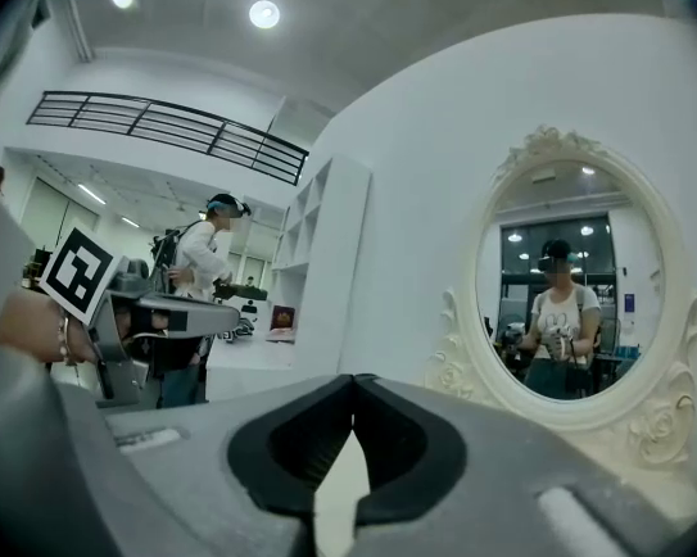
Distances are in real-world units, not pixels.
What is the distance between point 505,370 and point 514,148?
58.5 centimetres

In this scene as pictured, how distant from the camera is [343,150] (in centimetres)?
157.7

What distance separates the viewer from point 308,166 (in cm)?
250.9

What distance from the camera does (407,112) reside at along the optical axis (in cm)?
91.1

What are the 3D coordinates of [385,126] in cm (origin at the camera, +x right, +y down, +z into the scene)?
(24.2, -101.1, 107.4)

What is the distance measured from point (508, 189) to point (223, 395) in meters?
1.25

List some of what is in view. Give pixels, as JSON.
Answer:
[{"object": "mirror", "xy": [569, 295]}]

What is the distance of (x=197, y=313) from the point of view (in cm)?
15.4

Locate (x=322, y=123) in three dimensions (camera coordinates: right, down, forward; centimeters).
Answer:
(-55.4, -322.4, 338.4)

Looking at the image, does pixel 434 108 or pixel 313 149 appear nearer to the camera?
pixel 434 108

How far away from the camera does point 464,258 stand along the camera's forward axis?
48.8cm

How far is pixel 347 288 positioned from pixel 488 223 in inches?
26.98

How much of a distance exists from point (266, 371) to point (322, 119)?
455.8 cm

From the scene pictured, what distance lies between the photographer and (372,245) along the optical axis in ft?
3.04

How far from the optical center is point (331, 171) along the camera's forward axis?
0.94 m

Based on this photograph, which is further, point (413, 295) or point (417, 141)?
point (417, 141)

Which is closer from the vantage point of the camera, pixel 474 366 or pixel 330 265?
pixel 474 366

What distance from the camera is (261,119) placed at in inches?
109.54
